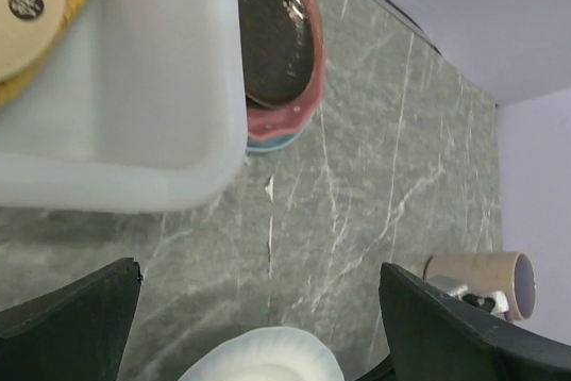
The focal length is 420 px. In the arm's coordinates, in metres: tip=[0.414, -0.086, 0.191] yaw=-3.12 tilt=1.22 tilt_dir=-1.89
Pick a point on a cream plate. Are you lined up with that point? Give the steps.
Cream plate: pixel (1, 10)
Spot straight below the gripper: (89, 284)
Error right in the image ≈ -0.077 m
Error up in the image ≈ 0.136 m
Image right, in the arm's axes = (cos(yaw), sin(yaw)) = (cos(-3.12), sin(-3.12)) = (-1.000, -0.022)
Image up, in the arm's axes = (-sin(yaw), cos(yaw)) = (0.022, -1.000)
Move = error right * image right + error up * image up = -0.077 * (-1.000, -0.022) + 0.136 * (0.022, -1.000) = (0.080, -0.134) m
Target = tip + move = (0.414, -0.086) + (0.080, -0.134) = (0.494, -0.220) m
Distance to move = sqrt(0.080^2 + (-0.134)^2) = 0.156 m
Lined up (within 0.02 m)? 0.156 >= 0.02, so no
